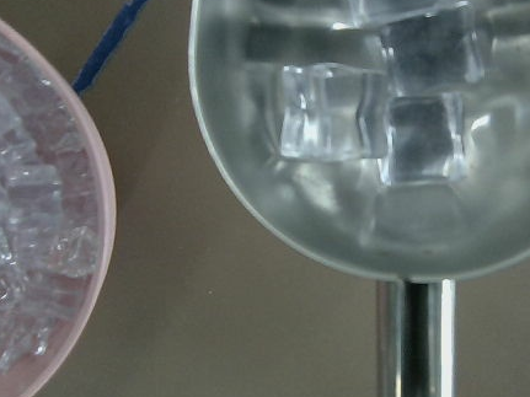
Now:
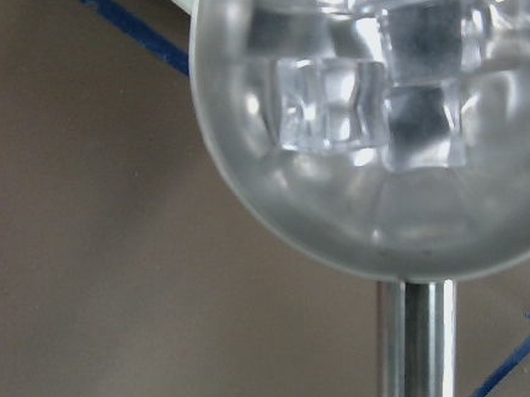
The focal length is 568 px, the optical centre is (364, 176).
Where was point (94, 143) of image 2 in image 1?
hidden
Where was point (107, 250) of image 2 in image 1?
hidden
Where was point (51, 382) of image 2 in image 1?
[217, 377]
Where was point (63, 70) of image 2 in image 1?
hidden
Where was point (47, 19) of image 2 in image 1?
hidden
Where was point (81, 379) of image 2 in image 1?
[247, 372]
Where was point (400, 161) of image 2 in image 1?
moved
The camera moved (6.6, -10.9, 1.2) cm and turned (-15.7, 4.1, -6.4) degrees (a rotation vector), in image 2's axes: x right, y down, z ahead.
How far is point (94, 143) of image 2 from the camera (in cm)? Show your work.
In image 1: hidden, so can't triangulate
Estimated depth ≈ 29.1 cm
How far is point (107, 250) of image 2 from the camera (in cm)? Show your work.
In image 1: hidden, so can't triangulate
Estimated depth ≈ 31.2 cm
